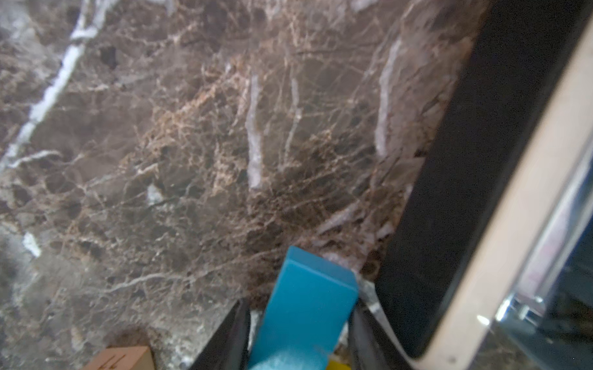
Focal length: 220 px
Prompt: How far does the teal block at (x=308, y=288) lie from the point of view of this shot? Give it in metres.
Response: ~0.08 metres.

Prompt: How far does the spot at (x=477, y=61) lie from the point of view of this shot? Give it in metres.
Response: ~0.07 metres.

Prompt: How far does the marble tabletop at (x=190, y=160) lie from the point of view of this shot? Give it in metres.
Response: ~0.09 metres.

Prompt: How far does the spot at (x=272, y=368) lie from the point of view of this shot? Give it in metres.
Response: ~0.08 metres.

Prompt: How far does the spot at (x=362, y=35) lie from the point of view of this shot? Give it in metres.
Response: ~0.08 metres.

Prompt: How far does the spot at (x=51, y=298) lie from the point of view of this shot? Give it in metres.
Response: ~0.11 metres.

